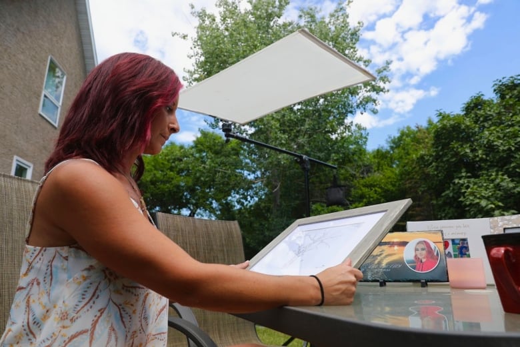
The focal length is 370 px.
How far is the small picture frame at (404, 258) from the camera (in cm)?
141.7
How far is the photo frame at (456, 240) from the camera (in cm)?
147.9
